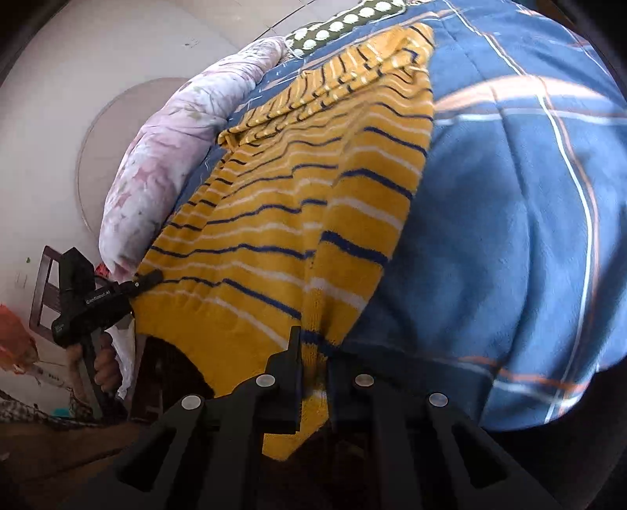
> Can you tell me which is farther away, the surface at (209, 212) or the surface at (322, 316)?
the surface at (209, 212)
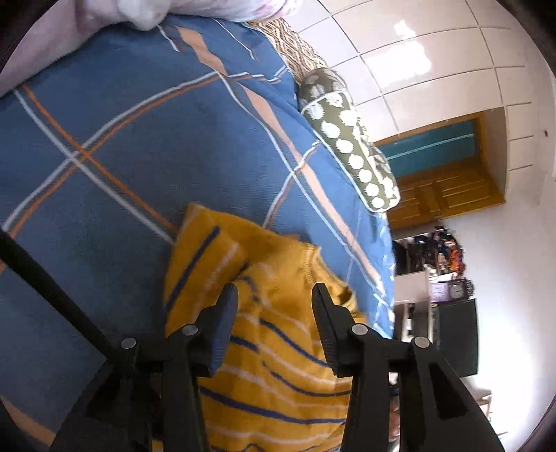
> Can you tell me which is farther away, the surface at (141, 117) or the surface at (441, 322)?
the surface at (441, 322)
